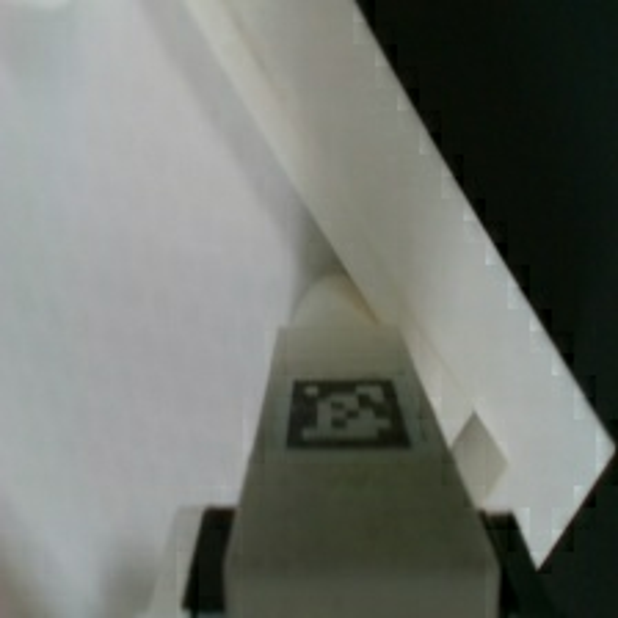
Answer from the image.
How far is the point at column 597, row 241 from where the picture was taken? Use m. 0.132
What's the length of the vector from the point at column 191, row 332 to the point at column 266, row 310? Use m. 0.025
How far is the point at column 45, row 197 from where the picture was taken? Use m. 0.139
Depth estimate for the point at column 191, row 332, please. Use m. 0.144
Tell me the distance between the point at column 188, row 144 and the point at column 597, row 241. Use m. 0.125
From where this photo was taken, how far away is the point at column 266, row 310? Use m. 0.141
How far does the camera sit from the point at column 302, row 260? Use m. 0.137
